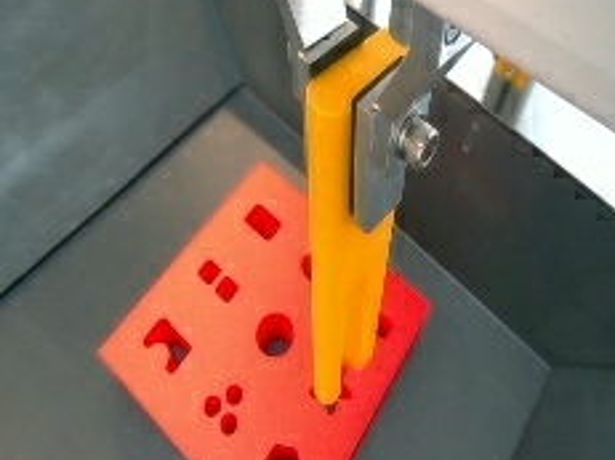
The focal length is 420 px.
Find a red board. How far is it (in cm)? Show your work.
Position in the image: (219, 352)
Endpoints: (165, 274), (359, 440)
Size in the image = sqrt((359 - 165)^2 + (440 - 274)^2) = 255 px
Real size: about 22.7 cm
Depth = focal length * real size / size in the image = 420 * 22.7 / 255 = 37.4 cm
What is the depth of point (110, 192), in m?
0.505
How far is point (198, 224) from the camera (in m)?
0.504
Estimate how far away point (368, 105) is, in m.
0.119
